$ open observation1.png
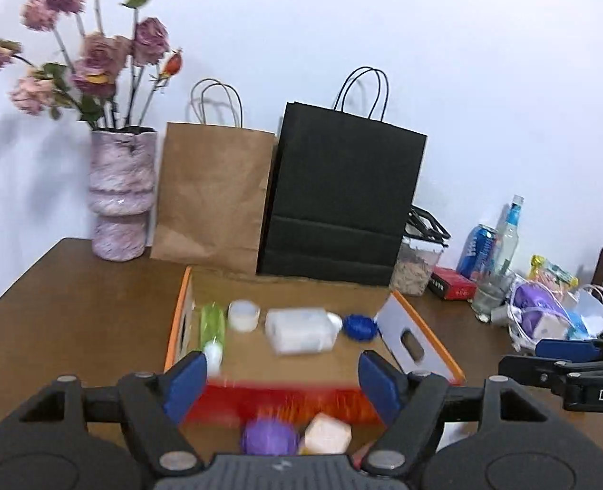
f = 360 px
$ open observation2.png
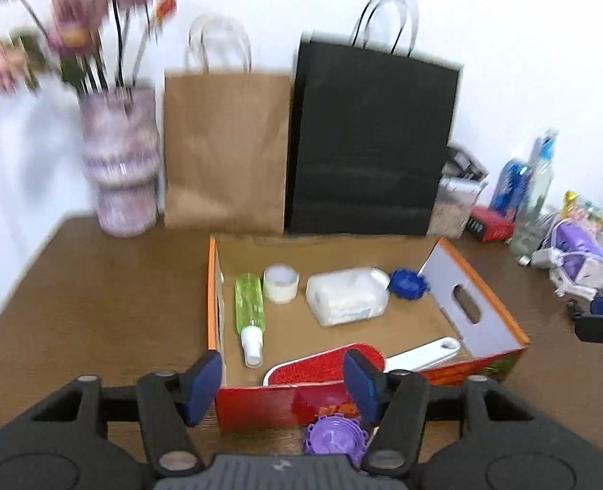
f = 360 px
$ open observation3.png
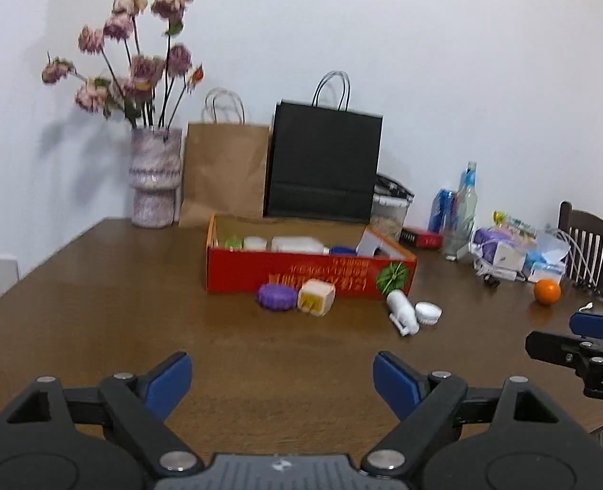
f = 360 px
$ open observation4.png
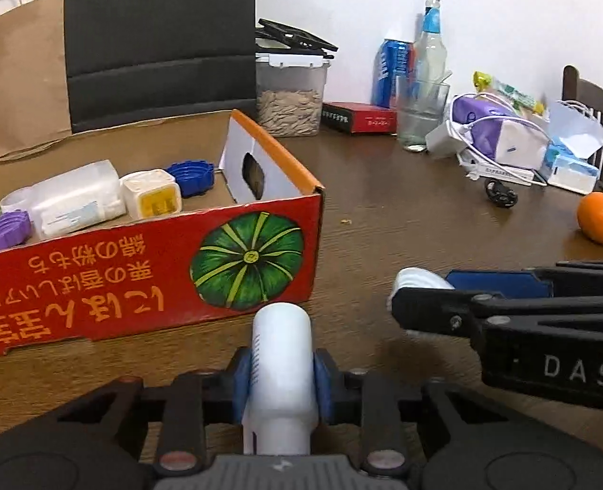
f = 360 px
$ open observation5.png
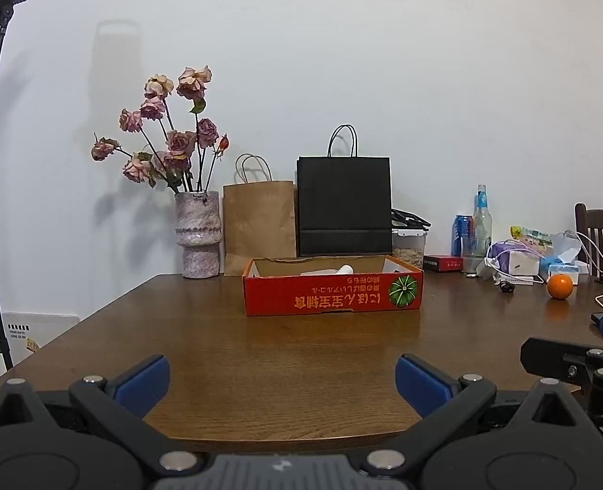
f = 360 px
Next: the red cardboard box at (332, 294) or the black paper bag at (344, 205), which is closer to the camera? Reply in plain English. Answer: I'd say the red cardboard box.
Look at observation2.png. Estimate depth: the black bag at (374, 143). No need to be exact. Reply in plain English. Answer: The depth is 53 cm.
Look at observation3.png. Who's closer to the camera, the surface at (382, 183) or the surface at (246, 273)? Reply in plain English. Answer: The surface at (246, 273) is closer to the camera.
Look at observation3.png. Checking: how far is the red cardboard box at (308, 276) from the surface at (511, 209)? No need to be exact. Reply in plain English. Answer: Estimated: 91 cm.
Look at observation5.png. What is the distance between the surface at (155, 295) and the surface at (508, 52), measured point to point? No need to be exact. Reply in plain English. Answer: About 140 cm apart.
